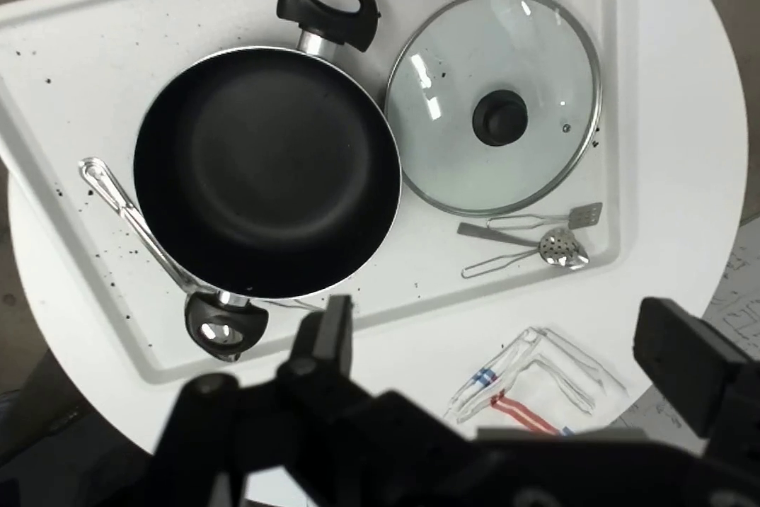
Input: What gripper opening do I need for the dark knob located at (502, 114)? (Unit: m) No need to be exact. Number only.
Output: 0.06
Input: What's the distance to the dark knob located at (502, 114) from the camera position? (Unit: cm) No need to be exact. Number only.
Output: 54
